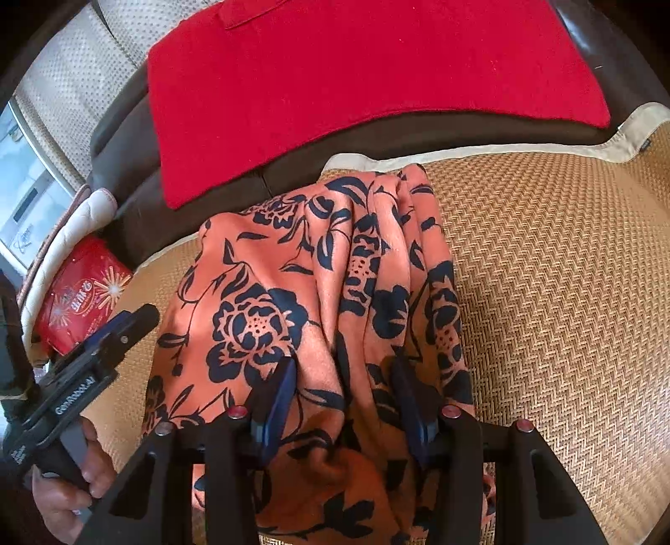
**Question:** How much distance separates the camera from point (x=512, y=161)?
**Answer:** 235 mm

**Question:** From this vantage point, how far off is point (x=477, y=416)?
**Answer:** 122 mm

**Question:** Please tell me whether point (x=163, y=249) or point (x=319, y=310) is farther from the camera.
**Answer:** point (x=163, y=249)

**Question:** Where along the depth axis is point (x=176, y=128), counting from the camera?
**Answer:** 368 mm

